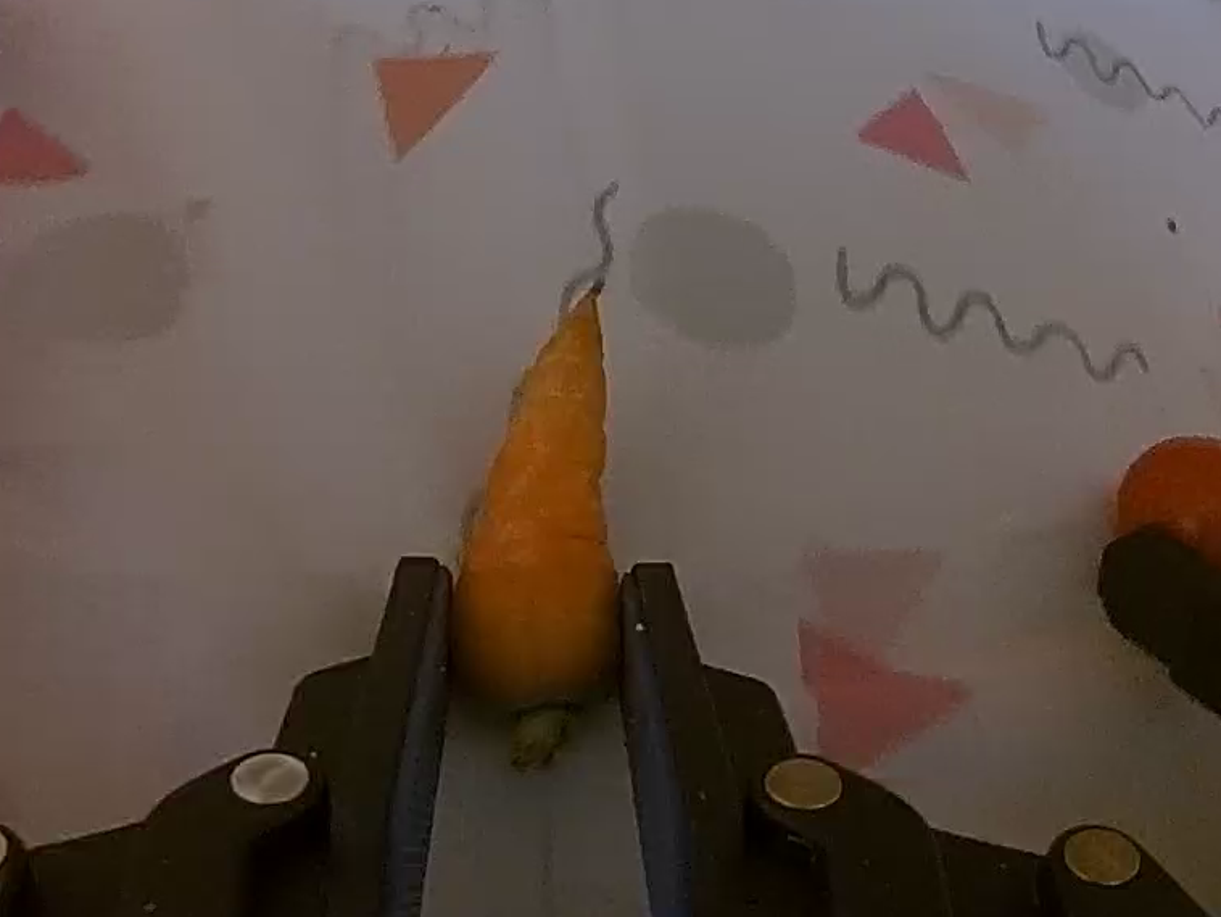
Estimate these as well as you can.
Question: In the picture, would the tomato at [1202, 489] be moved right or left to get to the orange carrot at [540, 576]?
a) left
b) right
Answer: a) left

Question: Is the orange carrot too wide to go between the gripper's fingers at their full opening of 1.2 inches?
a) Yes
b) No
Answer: b) No

